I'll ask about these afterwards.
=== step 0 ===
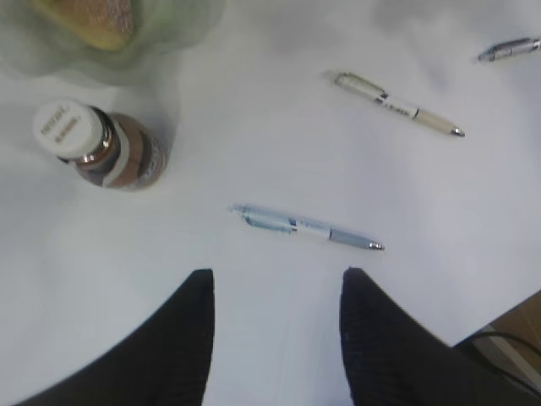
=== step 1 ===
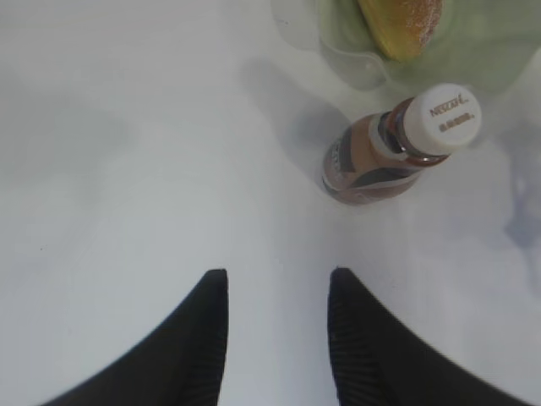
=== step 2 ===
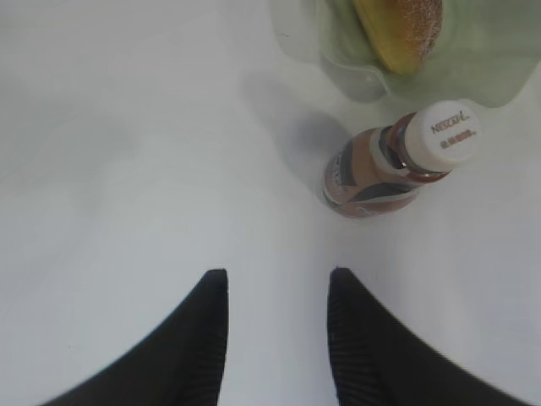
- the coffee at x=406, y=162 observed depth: 8.5 inches
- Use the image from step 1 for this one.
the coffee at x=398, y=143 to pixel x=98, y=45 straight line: 10.6 inches
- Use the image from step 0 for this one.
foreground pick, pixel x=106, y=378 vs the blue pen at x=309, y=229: pixel x=106, y=378
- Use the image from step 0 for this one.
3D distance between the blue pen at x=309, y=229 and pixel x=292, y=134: 3.6 inches
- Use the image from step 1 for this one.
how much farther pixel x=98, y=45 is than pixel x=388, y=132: 4.8 inches
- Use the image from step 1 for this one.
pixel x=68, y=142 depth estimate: 13.4 inches
